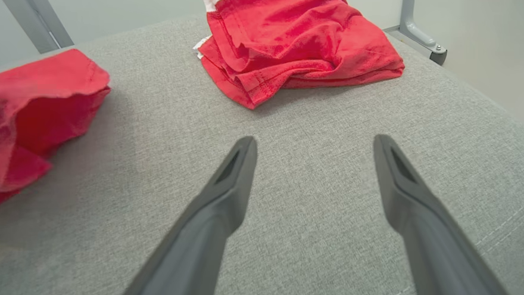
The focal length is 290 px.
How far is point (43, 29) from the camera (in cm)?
61.9
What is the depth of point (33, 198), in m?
0.197
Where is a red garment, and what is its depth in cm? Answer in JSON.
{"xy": [295, 40], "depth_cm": 25.2}
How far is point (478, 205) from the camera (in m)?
0.197
